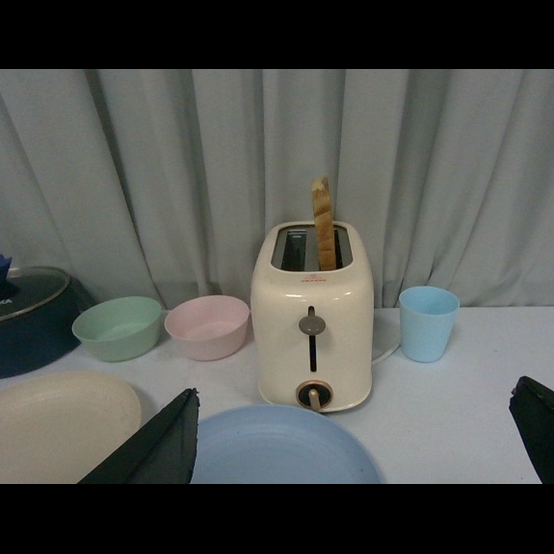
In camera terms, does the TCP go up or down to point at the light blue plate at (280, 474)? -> down
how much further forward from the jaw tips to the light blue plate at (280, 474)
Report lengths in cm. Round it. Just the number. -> 16
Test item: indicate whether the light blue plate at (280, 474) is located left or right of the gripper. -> left
